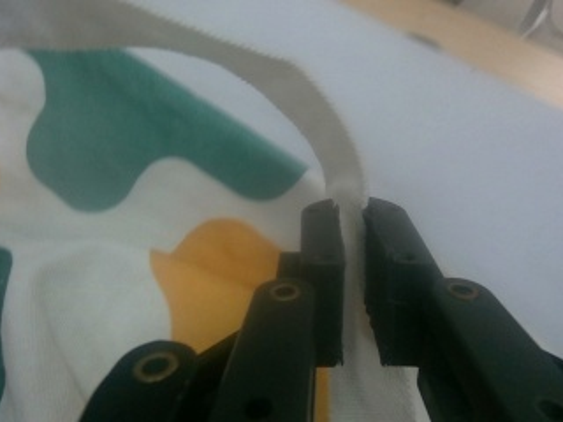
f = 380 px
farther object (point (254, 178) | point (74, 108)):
point (74, 108)
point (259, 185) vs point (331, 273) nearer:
point (331, 273)
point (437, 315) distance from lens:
0.063 meters
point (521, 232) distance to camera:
0.185 meters
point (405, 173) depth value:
0.206 meters
